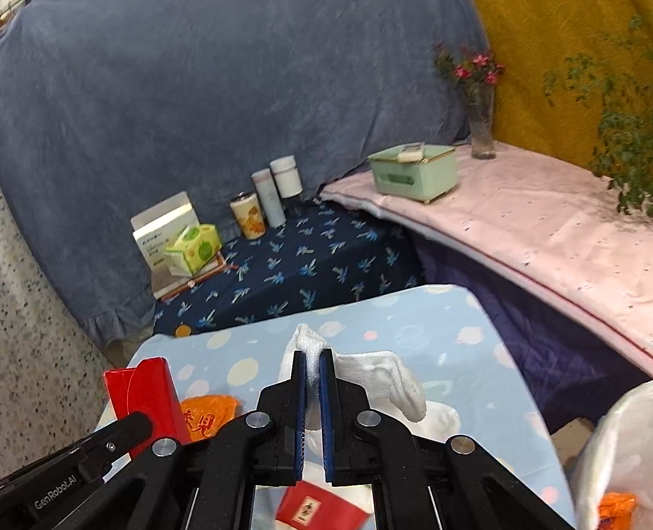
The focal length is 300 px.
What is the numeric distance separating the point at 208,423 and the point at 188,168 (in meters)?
0.765

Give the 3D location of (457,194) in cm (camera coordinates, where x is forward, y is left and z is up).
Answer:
(69.4, -32.9, 18.0)

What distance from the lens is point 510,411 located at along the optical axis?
0.843 ft

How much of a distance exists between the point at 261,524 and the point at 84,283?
874 mm

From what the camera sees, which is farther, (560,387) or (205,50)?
(205,50)

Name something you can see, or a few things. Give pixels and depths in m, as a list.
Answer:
- white glove [380,383]: 0.119 m

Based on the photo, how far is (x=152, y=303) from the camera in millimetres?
876

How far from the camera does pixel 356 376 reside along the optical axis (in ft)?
0.398

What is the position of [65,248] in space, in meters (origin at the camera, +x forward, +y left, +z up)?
(0.651, 0.778, 0.067)

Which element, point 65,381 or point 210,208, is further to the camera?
point 210,208

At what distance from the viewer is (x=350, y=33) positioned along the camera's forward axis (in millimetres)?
792

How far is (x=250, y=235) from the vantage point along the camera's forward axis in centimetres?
94.3

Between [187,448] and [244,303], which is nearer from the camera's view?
[187,448]

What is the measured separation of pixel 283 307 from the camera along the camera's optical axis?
0.699 m

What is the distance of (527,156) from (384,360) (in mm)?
1116

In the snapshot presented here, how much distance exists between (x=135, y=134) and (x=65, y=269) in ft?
1.511

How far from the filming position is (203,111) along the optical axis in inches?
30.08

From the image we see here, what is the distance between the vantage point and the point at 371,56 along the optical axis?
0.849 m
